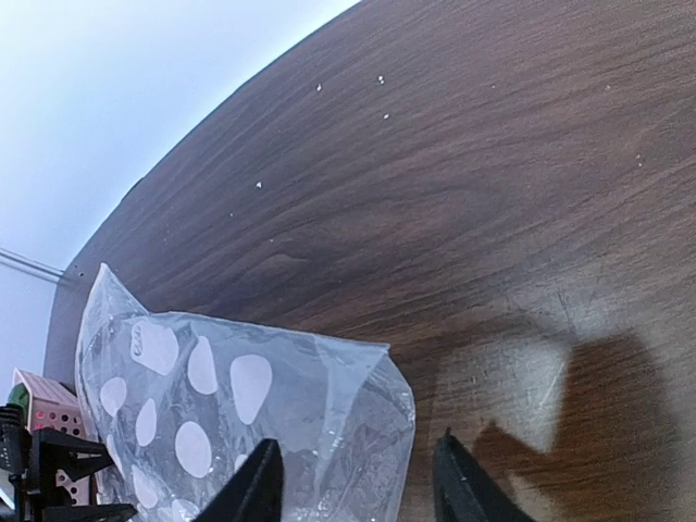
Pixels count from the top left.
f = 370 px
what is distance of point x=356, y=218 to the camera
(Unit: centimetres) about 19.3cm
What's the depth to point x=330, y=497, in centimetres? about 13.8cm
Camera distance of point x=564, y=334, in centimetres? about 11.6cm
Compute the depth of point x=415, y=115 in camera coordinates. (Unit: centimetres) about 19.2cm
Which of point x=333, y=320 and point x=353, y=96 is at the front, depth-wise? point x=333, y=320
